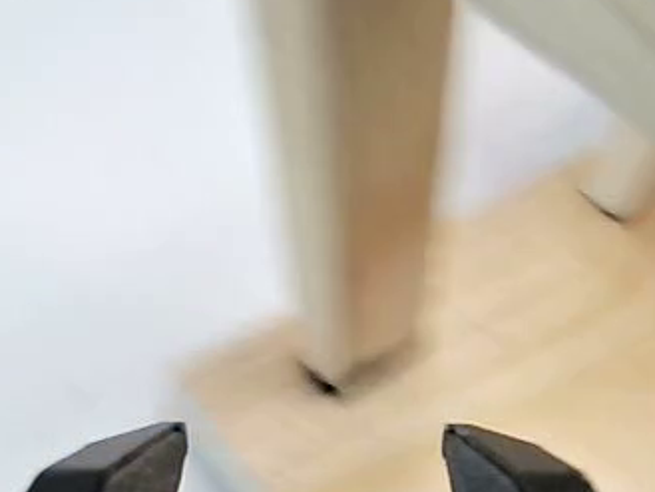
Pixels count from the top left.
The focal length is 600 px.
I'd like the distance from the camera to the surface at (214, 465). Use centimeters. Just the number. 15.5
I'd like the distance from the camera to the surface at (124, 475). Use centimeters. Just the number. 7.1
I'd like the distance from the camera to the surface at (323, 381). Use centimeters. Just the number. 15.0
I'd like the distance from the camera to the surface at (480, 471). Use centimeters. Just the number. 7.8
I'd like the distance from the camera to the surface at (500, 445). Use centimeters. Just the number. 8.1
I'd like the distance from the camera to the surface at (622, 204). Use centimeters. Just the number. 21.0
